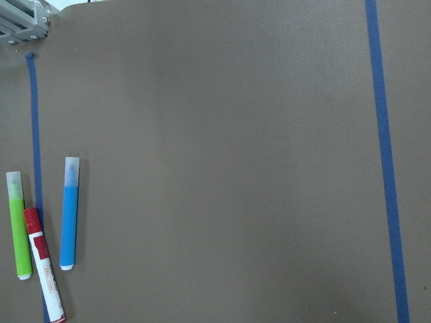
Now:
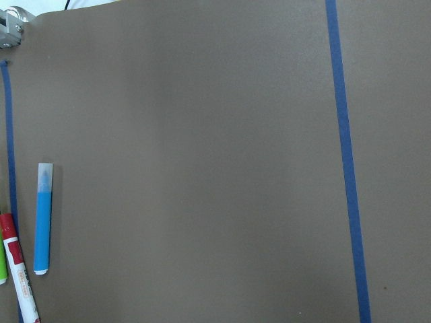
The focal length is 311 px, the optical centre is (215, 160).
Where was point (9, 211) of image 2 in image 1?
[34, 206]
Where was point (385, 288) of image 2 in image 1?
[425, 288]
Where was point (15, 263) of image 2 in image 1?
[41, 258]
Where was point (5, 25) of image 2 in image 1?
[33, 16]
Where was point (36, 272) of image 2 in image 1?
[62, 267]
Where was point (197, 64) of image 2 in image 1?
[229, 58]
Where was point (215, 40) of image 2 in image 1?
[248, 32]
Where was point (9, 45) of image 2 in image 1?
[35, 37]
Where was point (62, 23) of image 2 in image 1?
[89, 15]
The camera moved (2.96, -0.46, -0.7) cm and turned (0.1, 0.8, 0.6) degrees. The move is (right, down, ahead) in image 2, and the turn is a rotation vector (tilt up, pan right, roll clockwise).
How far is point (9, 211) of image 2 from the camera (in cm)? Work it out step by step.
In image 1: (34, 206)
Lens distortion: small
Without the rotation = (34, 206) rotated by (-0.1, -0.8, -0.6) degrees = (29, 209)
Shift in x = 29 - 9 = 20 px
Pixels from centre = 29 - 215 = -186 px
Depth = (focal length × move right - pixels from centre × move ahead) / shift = (311 × 2.96 - (-186) × (-0.7)) / 20 = (920.56 - 130.2) / 20 = 790.36 / 20 = 39.5 cm
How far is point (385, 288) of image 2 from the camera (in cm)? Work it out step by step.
In image 1: (425, 288)
Lens distortion: small
Without the rotation = (425, 288) rotated by (-0.1, -0.8, -0.6) degrees = (420, 285)
Shift in x = 420 - 385 = 35 px
Pixels from centre = 420 - 215 = 205 px
Depth = (focal length × move right - pixels from centre × move ahead) / shift = (311 × 2.96 - 205 × (-0.7)) / 35 = (920.56 - (-143.5)) / 35 = 1064.06 / 35 = 30.4 cm
